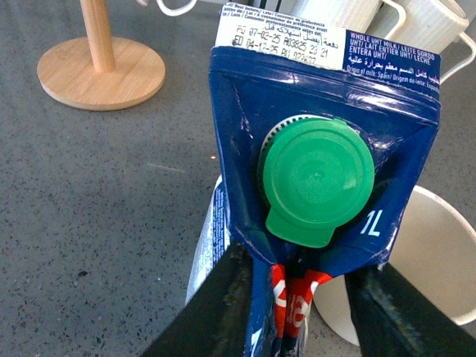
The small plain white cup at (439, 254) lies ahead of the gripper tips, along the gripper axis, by 0.089 m.
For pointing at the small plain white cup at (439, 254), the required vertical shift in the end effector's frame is down.
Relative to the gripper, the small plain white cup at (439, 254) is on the right.
